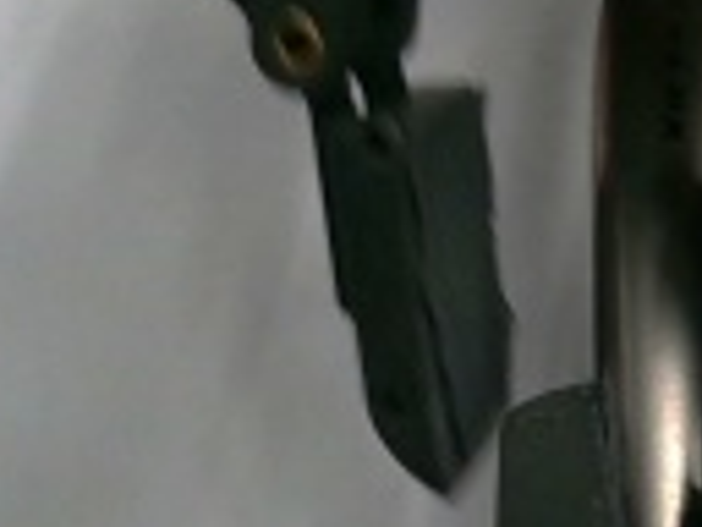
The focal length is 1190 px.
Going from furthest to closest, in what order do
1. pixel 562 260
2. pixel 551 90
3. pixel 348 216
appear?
pixel 551 90, pixel 562 260, pixel 348 216

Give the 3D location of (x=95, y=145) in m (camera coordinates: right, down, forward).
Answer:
(-0.041, -0.019, 0.214)

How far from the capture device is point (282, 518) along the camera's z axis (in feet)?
0.558

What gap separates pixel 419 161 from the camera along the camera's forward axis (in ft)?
0.409

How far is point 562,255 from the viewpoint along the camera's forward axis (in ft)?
0.626

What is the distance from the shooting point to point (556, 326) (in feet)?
0.601

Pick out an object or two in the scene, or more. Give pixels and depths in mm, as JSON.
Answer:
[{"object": "shiny metal utensil handle", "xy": [666, 167], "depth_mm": 111}]

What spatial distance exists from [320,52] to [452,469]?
0.047 meters

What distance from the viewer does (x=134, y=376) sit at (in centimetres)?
18.6

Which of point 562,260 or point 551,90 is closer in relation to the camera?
point 562,260

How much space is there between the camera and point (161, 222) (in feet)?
0.665

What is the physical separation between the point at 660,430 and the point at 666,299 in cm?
1.3

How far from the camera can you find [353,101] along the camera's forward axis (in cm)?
12.3

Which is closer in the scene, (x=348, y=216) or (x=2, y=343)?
(x=348, y=216)

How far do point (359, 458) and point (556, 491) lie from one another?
0.093 meters

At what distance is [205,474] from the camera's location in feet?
0.576

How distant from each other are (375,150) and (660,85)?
1.15 inches

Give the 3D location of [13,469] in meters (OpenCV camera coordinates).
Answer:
(-0.047, 0.030, 0.180)
